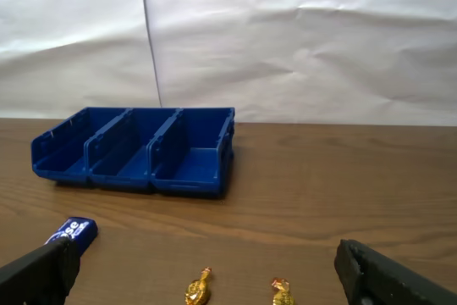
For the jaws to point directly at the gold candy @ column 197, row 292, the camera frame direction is down.
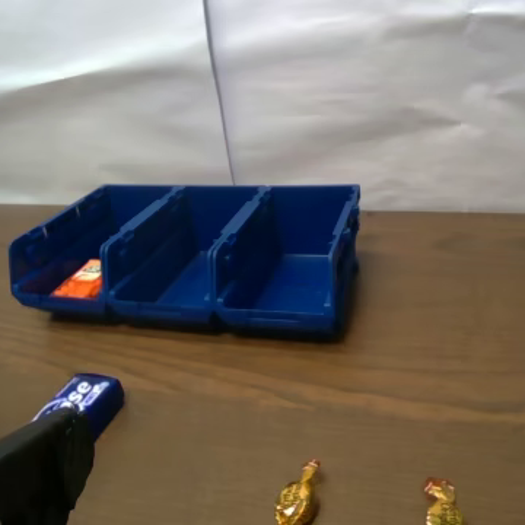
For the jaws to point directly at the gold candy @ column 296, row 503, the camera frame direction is down.
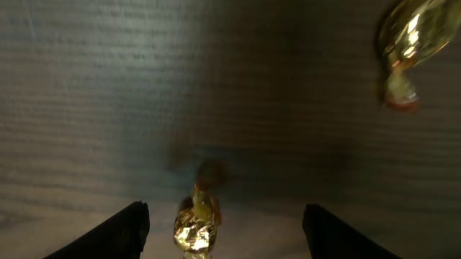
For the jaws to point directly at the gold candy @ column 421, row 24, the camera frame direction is up.
